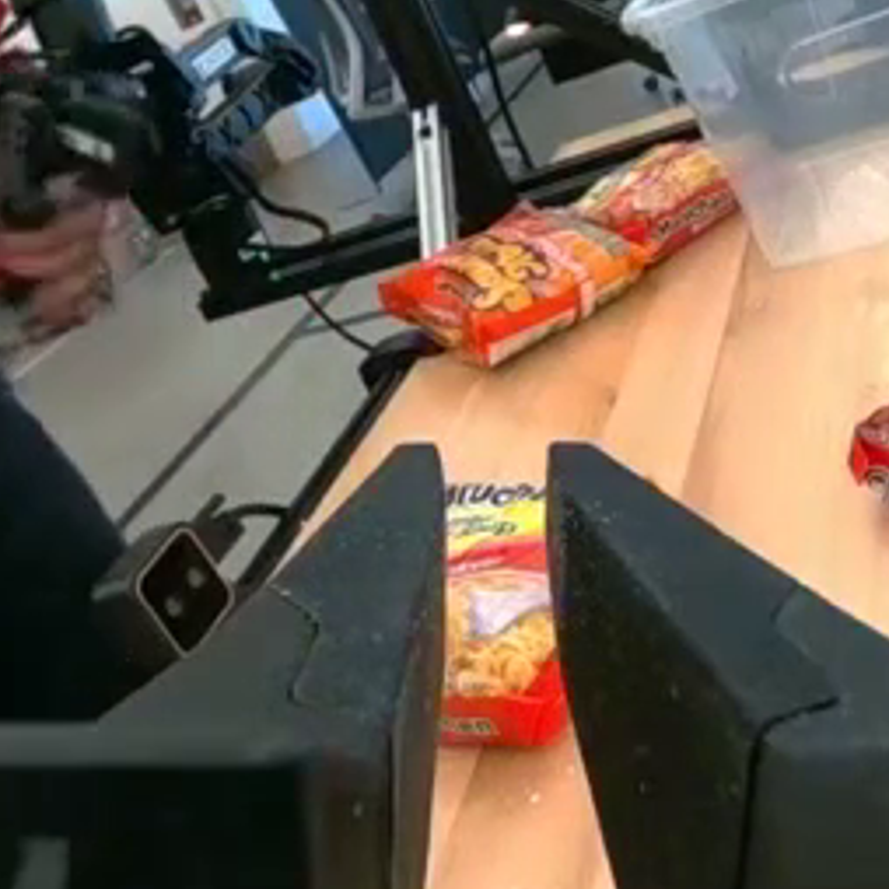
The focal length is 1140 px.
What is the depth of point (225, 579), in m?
0.511
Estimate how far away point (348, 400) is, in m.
0.686
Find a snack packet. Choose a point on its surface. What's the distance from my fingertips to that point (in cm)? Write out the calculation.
Where the fingertips would meet: at (507, 481), depth ≈ 10.9 cm
Snack packet: at (533, 271), depth ≈ 62.4 cm
Ahead = object depth − fingertip depth = 62.4 − 10.9 = 51.5 cm
Right of the fingertips ≈ 6.5 cm
Down from the fingertips ≈ -2.7 cm
Total distance = √(ahead² + right² + down²) = √(51.5² + 6.5² + (-2.7)²) = 52.0 cm
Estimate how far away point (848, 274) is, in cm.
54.4
